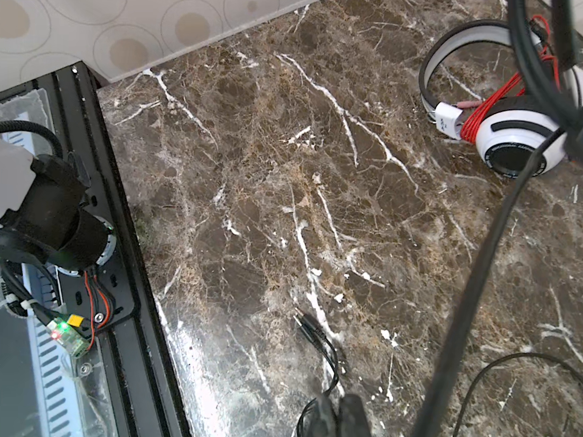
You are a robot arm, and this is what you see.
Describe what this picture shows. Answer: A brown marbled surface with white veins holds a pair of white and black headphones with a red cord, some loose black cables, and part of a black-framed device with wiring on the left.
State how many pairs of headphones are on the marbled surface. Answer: One pair
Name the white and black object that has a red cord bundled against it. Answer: A pair of headphones
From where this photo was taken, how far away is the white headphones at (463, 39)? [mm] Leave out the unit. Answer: 483
